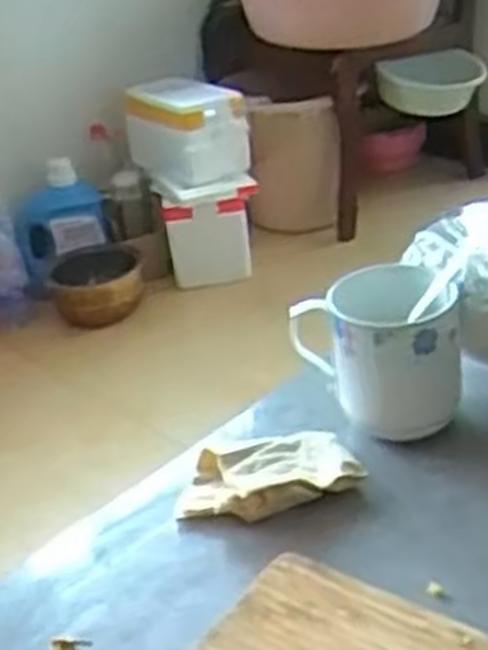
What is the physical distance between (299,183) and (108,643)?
70.11 inches

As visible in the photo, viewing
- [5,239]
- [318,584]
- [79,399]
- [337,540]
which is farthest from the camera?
[5,239]

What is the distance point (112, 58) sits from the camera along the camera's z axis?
6.830ft

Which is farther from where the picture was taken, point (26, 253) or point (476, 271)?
point (26, 253)

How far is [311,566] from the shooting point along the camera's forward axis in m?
0.541

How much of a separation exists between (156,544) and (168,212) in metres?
1.499

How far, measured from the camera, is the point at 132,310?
2076mm

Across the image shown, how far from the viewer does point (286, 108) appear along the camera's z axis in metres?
2.154

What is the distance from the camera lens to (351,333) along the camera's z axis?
632 millimetres

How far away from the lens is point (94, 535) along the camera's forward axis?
61.5cm

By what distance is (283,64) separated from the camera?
2.172 meters

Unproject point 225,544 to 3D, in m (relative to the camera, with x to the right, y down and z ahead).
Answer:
(-0.010, 0.123, 0.601)

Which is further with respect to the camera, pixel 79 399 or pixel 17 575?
pixel 79 399

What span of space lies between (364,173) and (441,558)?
1976 mm

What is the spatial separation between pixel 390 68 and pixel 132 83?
0.548 m

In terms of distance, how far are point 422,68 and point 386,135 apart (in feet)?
1.035

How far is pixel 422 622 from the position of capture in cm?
50.1

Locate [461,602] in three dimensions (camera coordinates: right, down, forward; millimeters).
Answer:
(111, 140, 544)

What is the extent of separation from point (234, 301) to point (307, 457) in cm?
151.1

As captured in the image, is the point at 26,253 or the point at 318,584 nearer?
the point at 318,584

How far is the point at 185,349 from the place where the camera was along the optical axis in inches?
77.00

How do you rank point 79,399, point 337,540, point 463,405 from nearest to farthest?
1. point 337,540
2. point 463,405
3. point 79,399

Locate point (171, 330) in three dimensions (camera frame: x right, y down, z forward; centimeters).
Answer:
(-14.1, 0.8, 202.8)
